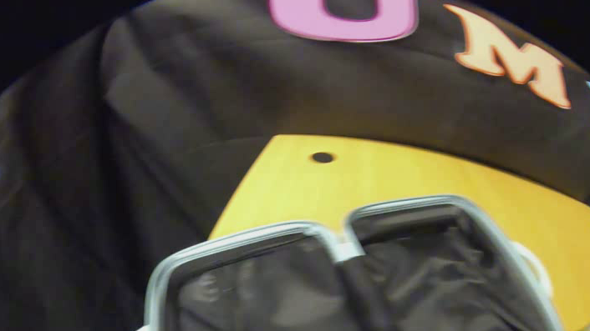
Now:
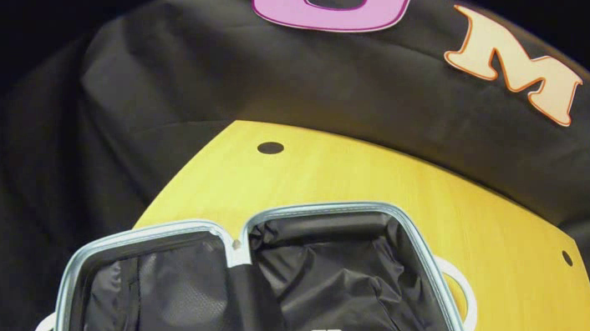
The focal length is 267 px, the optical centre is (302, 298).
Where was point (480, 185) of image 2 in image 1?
[511, 173]
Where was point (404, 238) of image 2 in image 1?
[475, 224]
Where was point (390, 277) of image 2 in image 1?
[469, 261]
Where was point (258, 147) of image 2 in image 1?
[310, 157]
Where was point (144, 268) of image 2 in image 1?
[242, 273]
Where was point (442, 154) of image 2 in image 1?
[474, 148]
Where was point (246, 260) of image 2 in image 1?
[358, 252]
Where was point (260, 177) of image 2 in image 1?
[323, 184]
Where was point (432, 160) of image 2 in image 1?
[466, 155]
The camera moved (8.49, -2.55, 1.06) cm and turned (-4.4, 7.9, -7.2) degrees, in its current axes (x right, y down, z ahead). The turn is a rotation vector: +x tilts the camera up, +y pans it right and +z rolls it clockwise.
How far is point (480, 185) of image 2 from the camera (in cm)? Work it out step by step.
In image 1: (511, 173)
Lens distortion: too large to triangulate
Estimated depth ≈ 51.6 cm
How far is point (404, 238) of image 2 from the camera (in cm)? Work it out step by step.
In image 1: (475, 224)
Lens distortion: too large to triangulate
Estimated depth ≈ 33.1 cm
